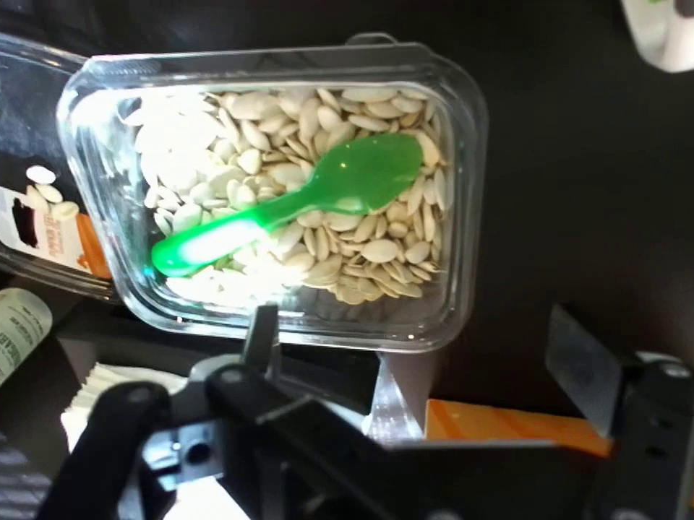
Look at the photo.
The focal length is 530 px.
[request] Where in the image do you see the green spoon, and how far from the camera (in inches)?
[reply] (x=364, y=172), 10.9 inches
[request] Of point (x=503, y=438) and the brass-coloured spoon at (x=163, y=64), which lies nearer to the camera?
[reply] No brass-coloured spoon visible.
[request] What distance separates point (x=258, y=328) from the camera (inches)? Number only.
[reply] 5.5
